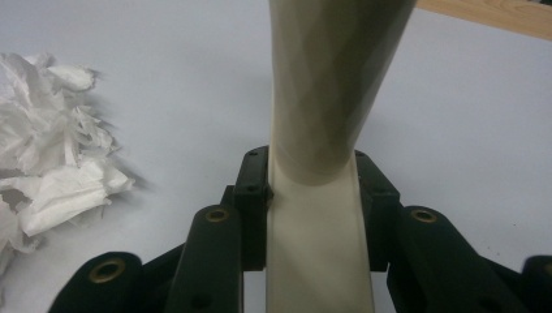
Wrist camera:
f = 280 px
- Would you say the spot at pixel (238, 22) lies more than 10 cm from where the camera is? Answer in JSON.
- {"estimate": true}
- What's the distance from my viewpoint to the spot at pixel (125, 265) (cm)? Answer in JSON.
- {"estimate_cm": 5.9}
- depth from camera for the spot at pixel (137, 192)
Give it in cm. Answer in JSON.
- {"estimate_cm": 17.6}
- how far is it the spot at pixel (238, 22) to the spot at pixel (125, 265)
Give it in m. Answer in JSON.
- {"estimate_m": 0.245}
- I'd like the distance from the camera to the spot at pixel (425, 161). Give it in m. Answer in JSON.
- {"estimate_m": 0.189}
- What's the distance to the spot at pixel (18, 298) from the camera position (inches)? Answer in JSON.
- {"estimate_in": 5.8}
